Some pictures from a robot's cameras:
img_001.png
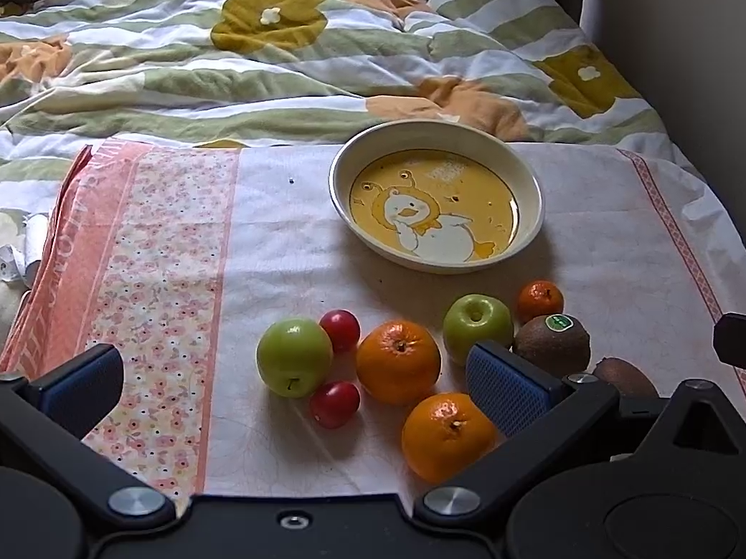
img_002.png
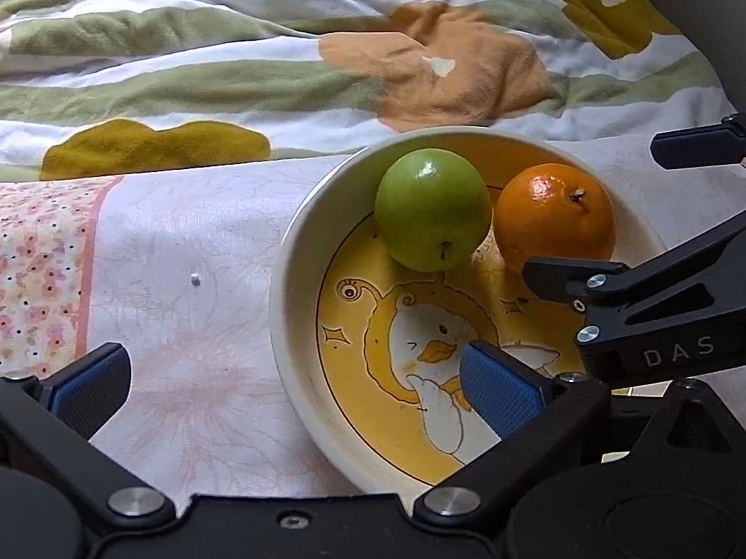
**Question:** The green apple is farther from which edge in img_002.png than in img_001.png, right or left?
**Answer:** left

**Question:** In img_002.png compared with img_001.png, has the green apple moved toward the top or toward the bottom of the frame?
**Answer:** toward the top

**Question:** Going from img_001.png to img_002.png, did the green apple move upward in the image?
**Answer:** yes

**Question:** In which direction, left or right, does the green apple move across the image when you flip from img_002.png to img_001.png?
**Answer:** left

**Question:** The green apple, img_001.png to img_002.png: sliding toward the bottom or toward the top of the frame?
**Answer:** toward the top

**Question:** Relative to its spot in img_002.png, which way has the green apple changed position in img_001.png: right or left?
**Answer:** left

